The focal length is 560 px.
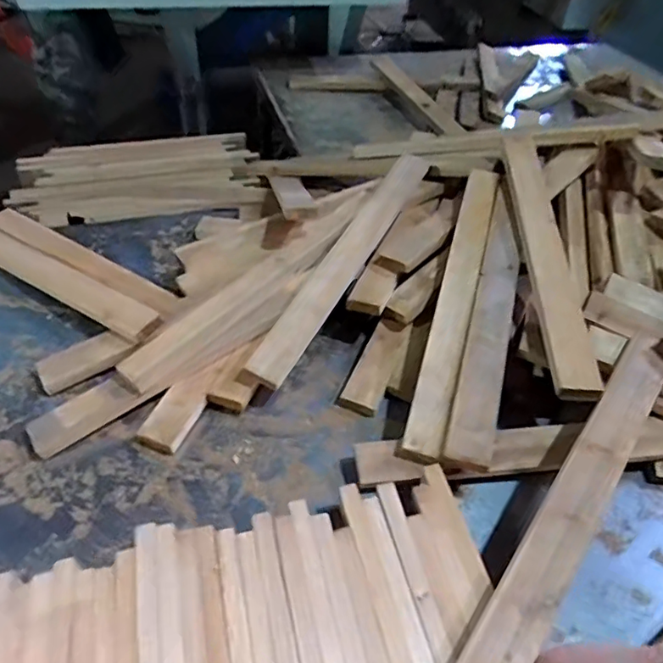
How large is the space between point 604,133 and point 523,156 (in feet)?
0.721

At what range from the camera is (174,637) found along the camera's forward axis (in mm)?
496

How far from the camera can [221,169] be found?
145.8cm

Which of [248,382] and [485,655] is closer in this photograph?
[485,655]

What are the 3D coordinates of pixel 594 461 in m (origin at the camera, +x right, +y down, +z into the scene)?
(0.281, 0.139, 0.597)

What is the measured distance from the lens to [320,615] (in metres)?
0.514

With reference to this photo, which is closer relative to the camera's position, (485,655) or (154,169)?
(485,655)

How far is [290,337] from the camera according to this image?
29.41 inches

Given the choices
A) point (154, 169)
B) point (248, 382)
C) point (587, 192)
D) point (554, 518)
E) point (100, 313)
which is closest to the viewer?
point (554, 518)

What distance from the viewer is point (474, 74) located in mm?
1790

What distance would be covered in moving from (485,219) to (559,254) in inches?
4.75

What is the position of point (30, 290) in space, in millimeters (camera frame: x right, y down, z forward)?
(-486, -66, 903)

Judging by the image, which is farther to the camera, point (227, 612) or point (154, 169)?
point (154, 169)

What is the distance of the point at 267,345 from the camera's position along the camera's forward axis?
0.753 metres

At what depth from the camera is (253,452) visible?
2.288 feet

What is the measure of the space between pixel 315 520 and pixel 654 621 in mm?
362

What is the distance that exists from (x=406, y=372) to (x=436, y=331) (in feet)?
0.249

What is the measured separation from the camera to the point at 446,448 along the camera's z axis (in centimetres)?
63.4

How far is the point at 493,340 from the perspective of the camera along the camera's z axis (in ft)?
2.416

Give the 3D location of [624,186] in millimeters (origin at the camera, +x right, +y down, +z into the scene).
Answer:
(536, -266, 1023)

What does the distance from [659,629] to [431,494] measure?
260mm

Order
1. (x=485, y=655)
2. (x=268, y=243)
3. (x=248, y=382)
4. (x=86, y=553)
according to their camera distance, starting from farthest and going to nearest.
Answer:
(x=268, y=243), (x=248, y=382), (x=86, y=553), (x=485, y=655)

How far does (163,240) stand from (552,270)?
68.2cm
